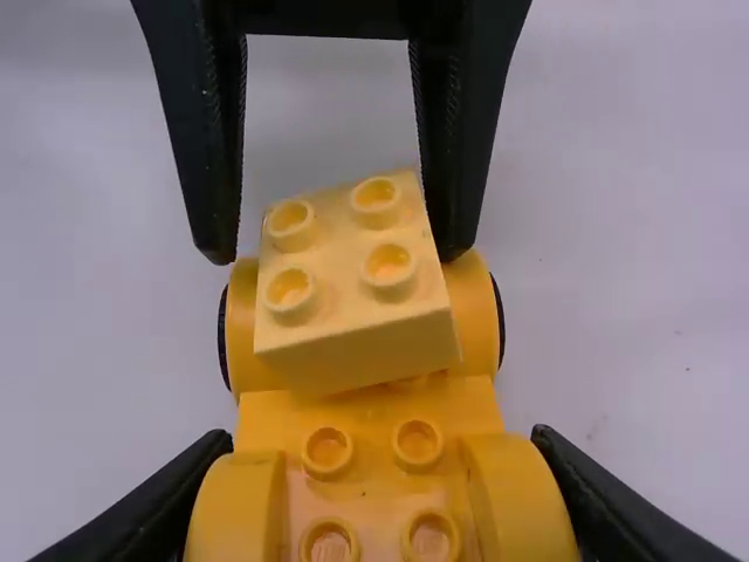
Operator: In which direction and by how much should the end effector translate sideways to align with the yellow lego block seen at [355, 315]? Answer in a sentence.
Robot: The side-to-side move that centers the gripper on the yellow lego block seen at [355, 315] is 0.4 centimetres to the left.
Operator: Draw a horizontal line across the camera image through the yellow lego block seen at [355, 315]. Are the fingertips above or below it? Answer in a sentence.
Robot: The fingertips appear below the yellow lego block seen at [355, 315] in the camera image.
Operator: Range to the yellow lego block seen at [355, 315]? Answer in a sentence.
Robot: The yellow lego block seen at [355, 315] sits 7.4 centimetres from the camera.
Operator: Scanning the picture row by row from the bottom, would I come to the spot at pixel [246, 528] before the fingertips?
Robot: Yes.
